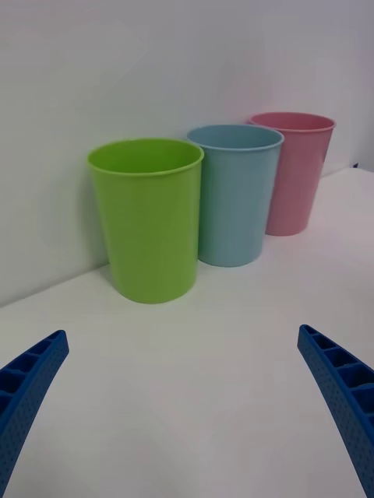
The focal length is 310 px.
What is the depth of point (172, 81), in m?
0.503
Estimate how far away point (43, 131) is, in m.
0.425
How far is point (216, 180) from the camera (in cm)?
48.3
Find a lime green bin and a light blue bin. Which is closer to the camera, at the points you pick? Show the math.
Lime green bin: pixel (152, 226), depth ≈ 41.6 cm
Light blue bin: pixel (232, 198), depth ≈ 49.5 cm
Depths: 41.6 < 49.5
Closer to the camera: lime green bin
